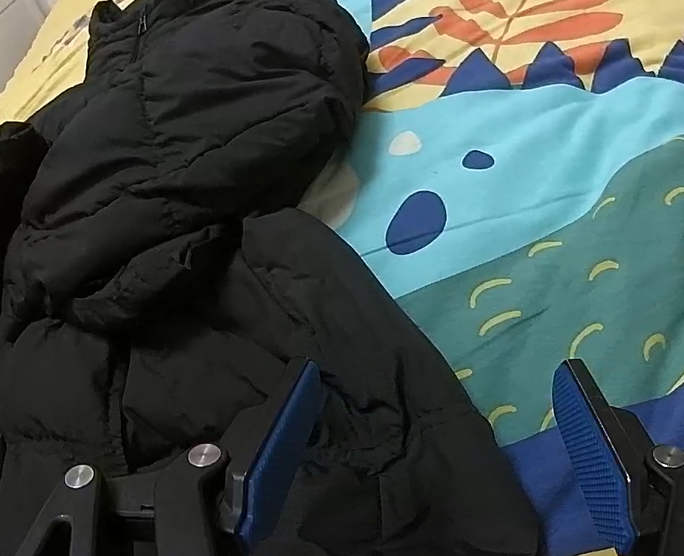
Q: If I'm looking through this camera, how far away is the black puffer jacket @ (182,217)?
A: ~24.5 cm
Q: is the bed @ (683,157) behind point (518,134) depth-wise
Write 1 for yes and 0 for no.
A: 0
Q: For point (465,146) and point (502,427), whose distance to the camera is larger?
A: Point (465,146)
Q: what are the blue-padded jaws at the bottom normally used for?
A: They're used for gripping and picking things up.
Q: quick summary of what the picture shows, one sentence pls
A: A black puffer jacket lies on colorful patterned fabric, with blue-padded gripper jaws in front.
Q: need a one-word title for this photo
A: Jacket
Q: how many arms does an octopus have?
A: An octopus has eight arms.
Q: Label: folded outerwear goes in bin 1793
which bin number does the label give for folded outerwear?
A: Folded outerwear goes in bin 1793.
